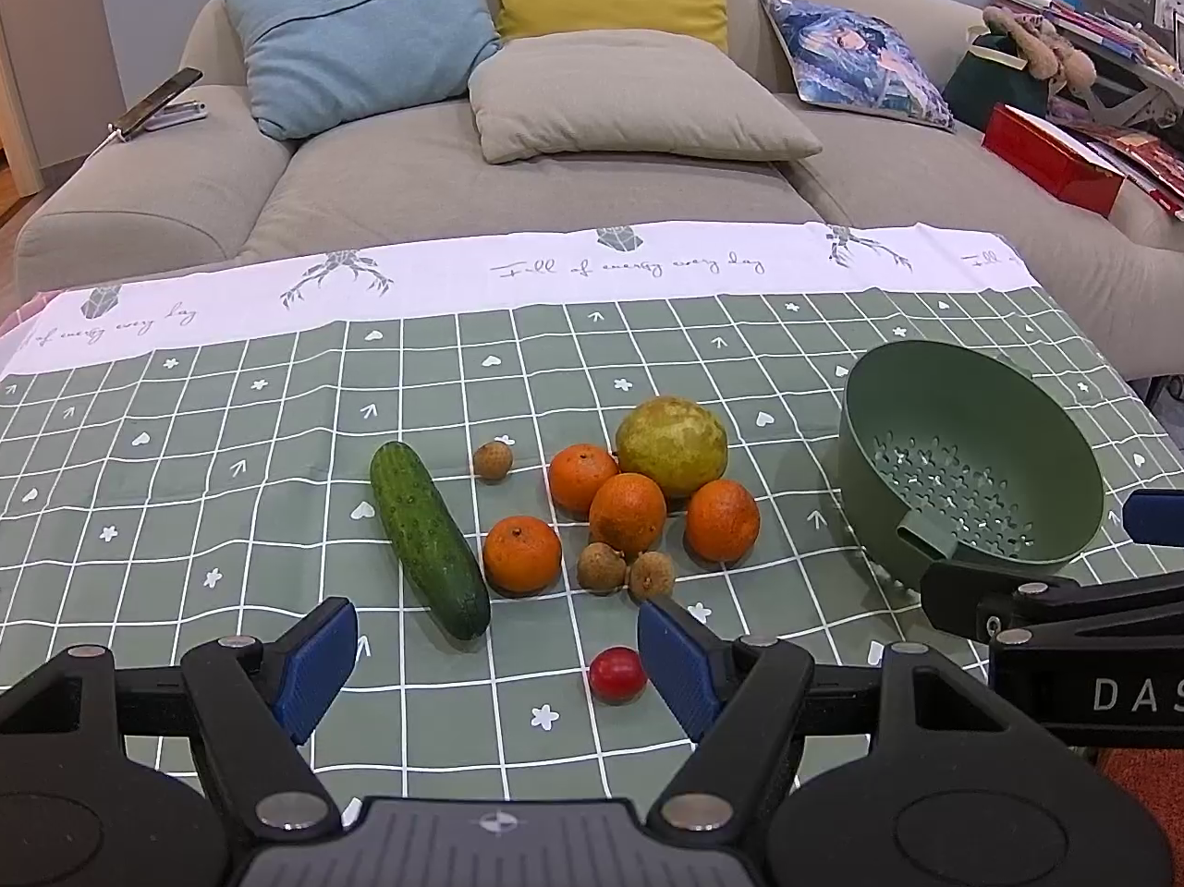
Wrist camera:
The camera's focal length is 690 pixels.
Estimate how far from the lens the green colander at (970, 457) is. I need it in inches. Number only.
16.6
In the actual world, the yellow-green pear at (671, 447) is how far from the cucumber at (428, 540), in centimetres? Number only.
14.9
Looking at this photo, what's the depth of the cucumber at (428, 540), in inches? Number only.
14.7
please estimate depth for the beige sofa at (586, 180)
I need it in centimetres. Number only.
78.6
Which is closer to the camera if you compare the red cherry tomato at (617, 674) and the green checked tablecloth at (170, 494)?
red cherry tomato
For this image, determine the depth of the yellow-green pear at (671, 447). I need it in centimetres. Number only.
39.4
